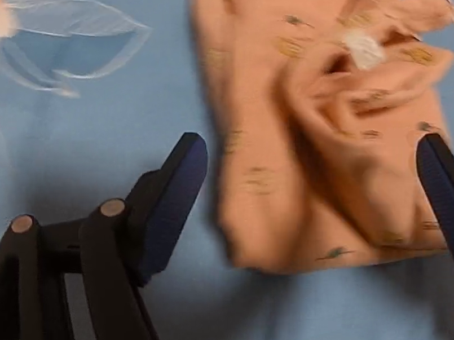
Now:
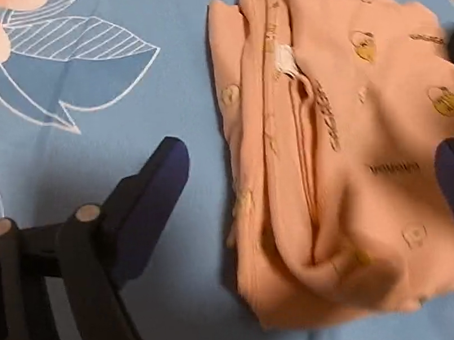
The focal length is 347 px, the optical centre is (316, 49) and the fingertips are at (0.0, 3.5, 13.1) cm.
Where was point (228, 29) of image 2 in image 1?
[207, 9]
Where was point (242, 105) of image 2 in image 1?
[221, 73]
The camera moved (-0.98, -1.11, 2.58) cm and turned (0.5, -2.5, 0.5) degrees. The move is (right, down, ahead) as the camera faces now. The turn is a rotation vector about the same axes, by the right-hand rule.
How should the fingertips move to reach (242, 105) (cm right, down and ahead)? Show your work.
In image 1: (221, 73)
Lens distortion: small
With the camera's turn undone = (221, 73) rotated by (-0.5, 2.5, -0.5) degrees = (237, 77)
Disparity in y = 77 − 105 = -28 px
Pixels from centre = 77 − 49 = 28 px
Depth = (focal length × move down − pixels from centre × move ahead) / disparity = (347 × (-1.11) − 28 × 2.58) / (-28) = (-385.17 − 72.24) / (-28) = -457.41 / (-28) = 16.3 cm
Right of the camera = (x − centre x) × depth / focal length = (242 − 316) × 16.3 / 347 = -3.5 cm
Down from the camera = (y − centre y) × depth / focal length = (105 − 49) × 16.3 / 347 = 2.6 cm
From the fingertips = (right, down, depth) − fingertips = (-3.5, 2.6, 16.3) − (0.0, 3.5, 13.1) = (-3.5, -0.9, 3.2) cm
Is that point where the fingertips would close? no
